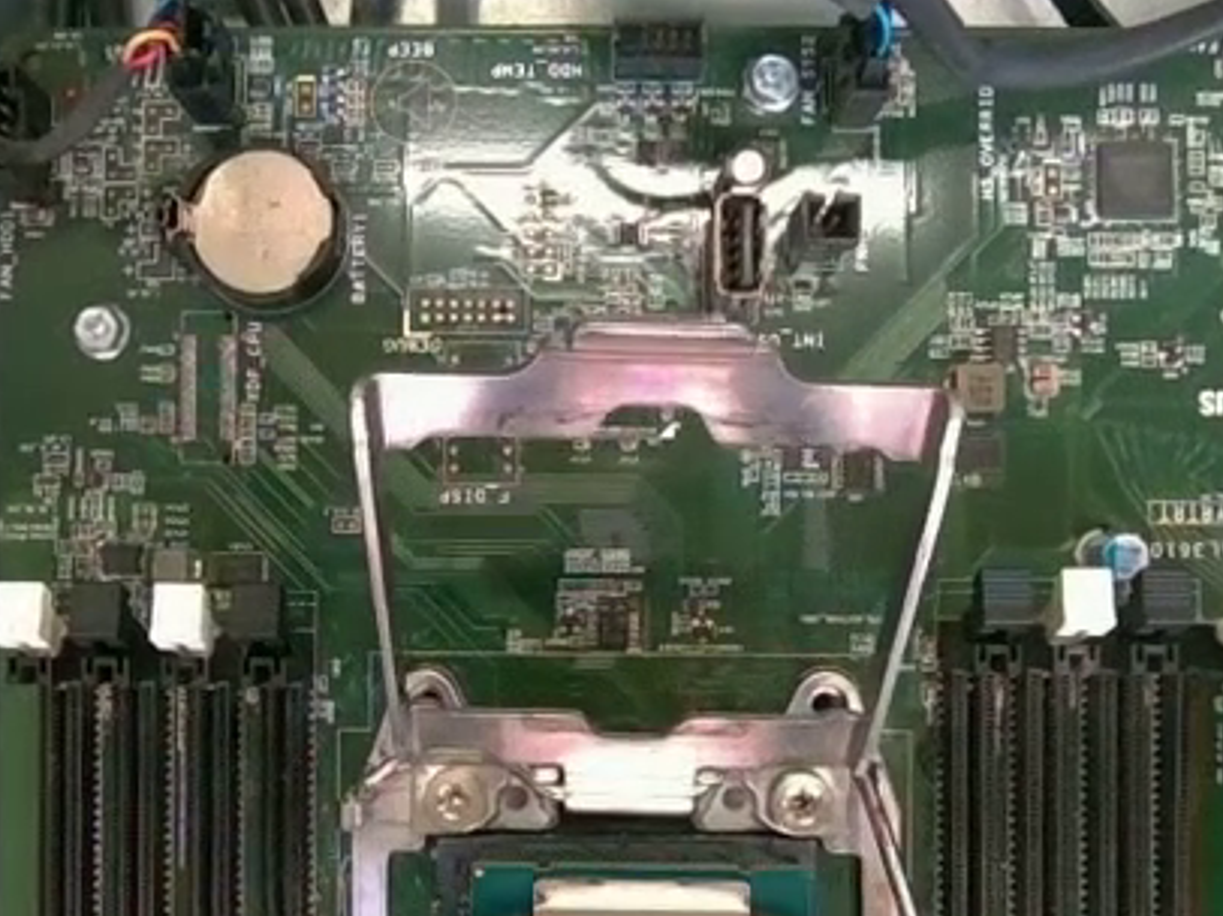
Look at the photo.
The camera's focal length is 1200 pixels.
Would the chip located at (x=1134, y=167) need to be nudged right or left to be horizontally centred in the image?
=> left
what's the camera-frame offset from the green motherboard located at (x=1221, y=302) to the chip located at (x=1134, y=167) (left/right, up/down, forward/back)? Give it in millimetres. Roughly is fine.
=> left: 12 / up: 19 / forward: 0
